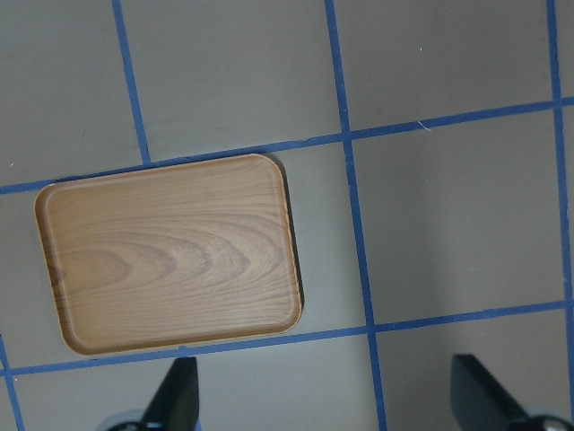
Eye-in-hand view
* **the tray real width:** 31 centimeters
* **viewer distance to the tray:** 52 centimeters
